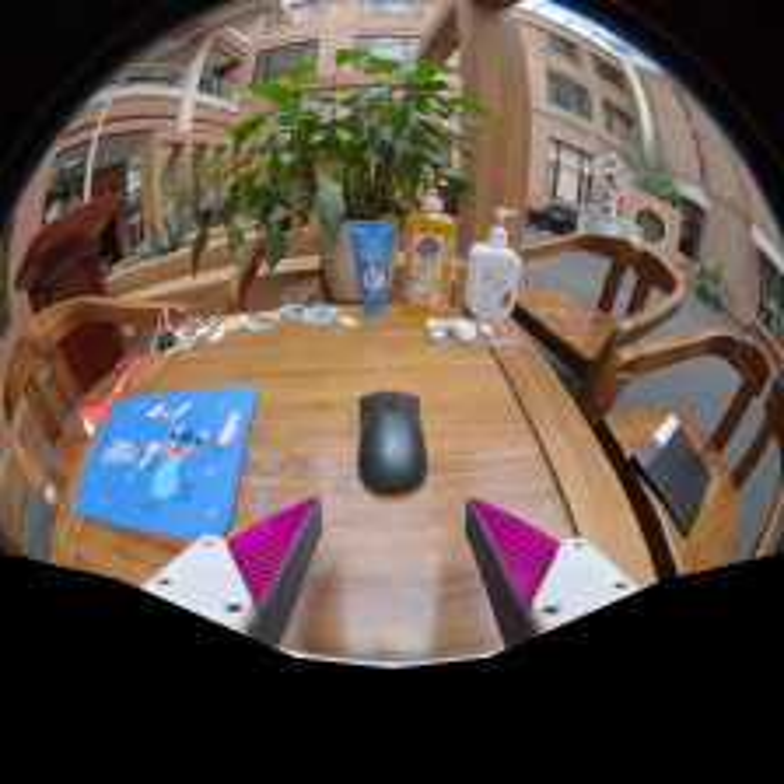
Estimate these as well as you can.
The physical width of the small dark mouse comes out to 5.2 centimetres.
